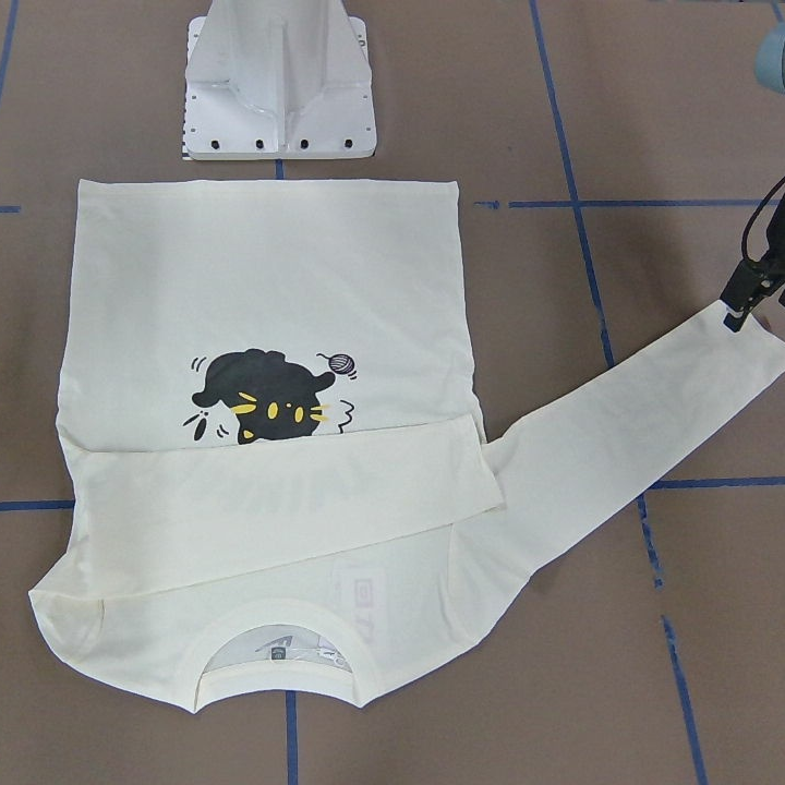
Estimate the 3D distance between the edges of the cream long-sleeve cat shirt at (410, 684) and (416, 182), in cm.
63.4
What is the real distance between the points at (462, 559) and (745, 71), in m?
0.889
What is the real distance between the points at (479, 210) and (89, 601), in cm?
68.3
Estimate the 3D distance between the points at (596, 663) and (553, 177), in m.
0.641
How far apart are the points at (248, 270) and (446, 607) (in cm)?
47.5
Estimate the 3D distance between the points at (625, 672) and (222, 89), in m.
0.897
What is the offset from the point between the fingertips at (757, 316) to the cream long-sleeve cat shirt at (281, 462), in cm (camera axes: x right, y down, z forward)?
-58.3, 17.3, -9.2
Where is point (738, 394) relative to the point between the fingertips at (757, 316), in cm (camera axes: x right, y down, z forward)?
-3.3, 9.6, -1.9
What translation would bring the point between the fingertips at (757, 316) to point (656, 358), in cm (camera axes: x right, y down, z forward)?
-12.8, 5.2, -0.8
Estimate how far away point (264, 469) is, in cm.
83.9
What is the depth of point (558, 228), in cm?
101.1
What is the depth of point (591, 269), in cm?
98.0
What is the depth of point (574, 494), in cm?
84.8
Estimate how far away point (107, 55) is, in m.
1.098
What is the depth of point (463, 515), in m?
0.820
